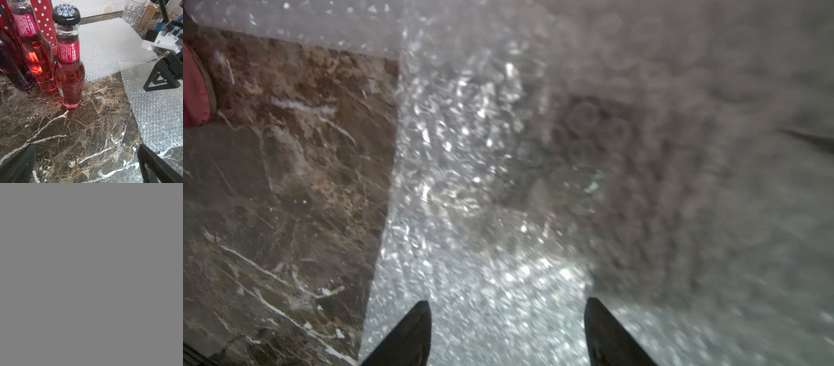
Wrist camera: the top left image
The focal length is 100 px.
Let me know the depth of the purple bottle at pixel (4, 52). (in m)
The depth is 0.184 meters.

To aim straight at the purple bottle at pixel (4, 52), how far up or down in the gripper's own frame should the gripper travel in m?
Nudge it 0.064 meters up.

